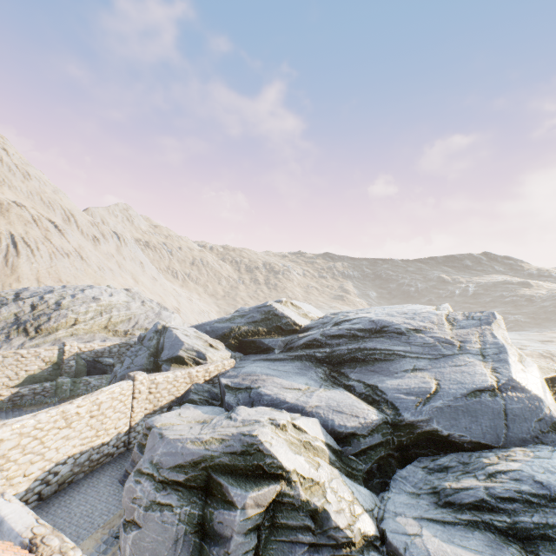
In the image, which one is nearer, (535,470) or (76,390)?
(535,470)

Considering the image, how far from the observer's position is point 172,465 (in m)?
7.60

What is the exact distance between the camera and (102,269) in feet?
200

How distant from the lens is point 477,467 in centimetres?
850

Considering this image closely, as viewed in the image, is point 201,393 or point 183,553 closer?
point 183,553

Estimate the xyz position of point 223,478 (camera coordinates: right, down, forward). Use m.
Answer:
(-1.42, 5.24, 7.28)

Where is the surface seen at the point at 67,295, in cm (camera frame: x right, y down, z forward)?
(-1953, 165, 2577)

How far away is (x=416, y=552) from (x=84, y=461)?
11386mm

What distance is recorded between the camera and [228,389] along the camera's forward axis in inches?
529

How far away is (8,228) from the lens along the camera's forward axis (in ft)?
162

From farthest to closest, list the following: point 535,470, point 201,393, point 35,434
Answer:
1. point 201,393
2. point 35,434
3. point 535,470

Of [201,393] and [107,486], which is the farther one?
[201,393]

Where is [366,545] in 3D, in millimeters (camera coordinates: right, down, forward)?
(2295, 6952, 7234)

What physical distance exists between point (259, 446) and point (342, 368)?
318 inches

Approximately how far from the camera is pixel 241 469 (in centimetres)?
757

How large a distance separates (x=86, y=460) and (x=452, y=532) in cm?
1229

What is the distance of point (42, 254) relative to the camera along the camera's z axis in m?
49.5

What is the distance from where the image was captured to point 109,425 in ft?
37.8

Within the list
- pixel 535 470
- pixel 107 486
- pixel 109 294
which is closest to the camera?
pixel 535 470

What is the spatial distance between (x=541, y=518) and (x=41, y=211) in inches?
3333

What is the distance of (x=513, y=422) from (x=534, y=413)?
858mm

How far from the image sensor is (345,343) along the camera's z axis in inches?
644

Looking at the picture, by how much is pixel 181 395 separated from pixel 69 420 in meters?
5.37
